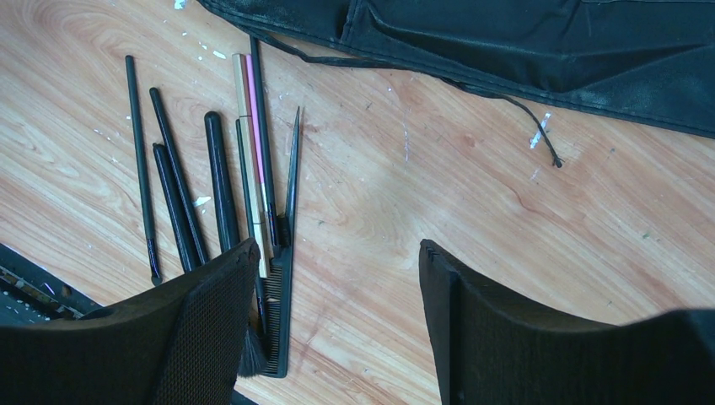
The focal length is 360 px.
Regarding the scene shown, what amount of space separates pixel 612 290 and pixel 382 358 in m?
0.176

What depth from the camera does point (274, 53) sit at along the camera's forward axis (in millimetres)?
239

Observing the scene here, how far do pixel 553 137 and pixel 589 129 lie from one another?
0.079ft

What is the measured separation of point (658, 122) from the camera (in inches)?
9.23

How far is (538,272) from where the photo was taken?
0.260 metres

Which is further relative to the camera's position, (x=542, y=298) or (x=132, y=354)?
(x=542, y=298)

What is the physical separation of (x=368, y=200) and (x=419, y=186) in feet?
0.120

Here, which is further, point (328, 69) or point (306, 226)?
point (306, 226)

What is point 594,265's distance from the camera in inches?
10.15

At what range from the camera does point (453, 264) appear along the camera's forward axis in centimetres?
11.1

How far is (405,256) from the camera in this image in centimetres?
26.2

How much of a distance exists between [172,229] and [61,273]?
0.098 m

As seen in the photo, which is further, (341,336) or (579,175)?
(341,336)

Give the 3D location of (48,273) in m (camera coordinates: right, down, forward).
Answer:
(-0.248, 0.060, 0.292)

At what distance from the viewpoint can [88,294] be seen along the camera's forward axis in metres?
0.278

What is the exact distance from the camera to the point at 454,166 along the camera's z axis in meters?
0.249

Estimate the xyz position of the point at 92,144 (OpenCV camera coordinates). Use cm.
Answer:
(-18.6, -4.0, 25.6)

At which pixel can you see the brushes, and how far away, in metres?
[224,186], 0.250 metres
